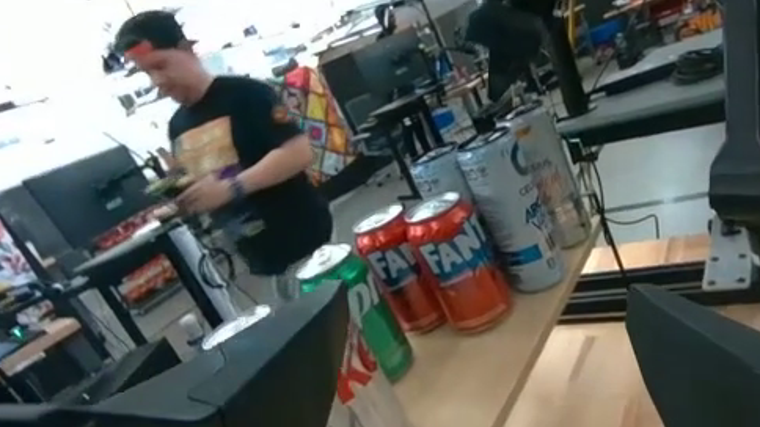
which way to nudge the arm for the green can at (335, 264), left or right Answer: left
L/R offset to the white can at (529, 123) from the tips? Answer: right: 7.3 centimetres
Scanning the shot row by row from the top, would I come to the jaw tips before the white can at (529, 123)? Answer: no
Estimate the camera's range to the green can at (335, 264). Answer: 42.7 centimetres
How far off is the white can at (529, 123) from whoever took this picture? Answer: 49.7 centimetres
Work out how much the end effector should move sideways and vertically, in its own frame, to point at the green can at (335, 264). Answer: left: 10.1 centimetres and down: 12.9 centimetres
